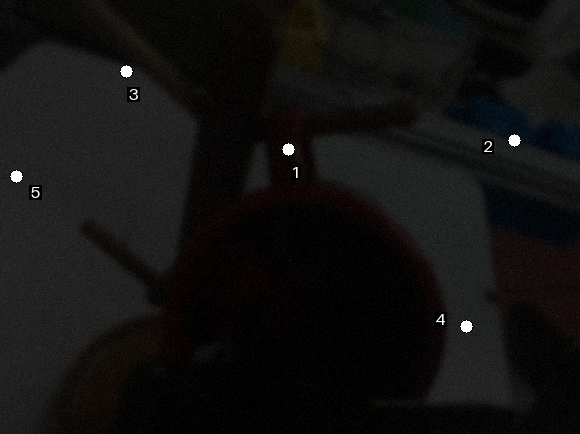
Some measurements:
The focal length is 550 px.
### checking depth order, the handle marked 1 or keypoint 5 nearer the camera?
the handle marked 1

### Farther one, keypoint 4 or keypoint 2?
keypoint 2

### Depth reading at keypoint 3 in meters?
0.712 m

